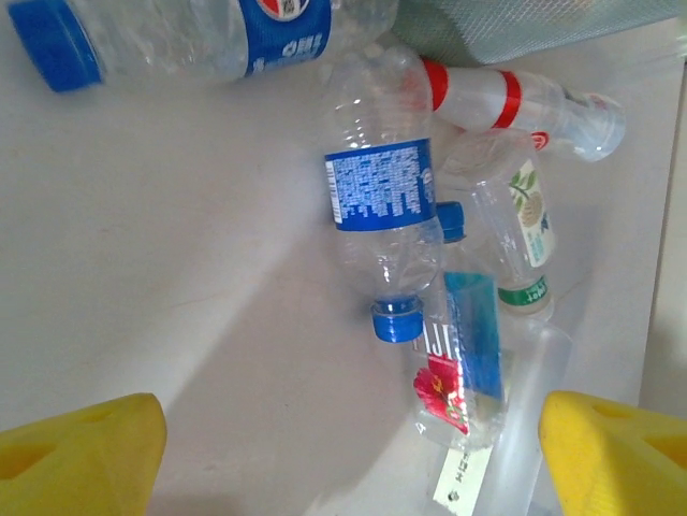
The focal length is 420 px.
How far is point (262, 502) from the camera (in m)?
0.237
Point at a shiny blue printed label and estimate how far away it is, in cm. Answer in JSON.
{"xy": [380, 185], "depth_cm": 20.8}
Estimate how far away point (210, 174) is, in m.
0.208
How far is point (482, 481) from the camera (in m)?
0.290
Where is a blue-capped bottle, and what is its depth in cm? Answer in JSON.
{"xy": [378, 97], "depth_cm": 20.8}
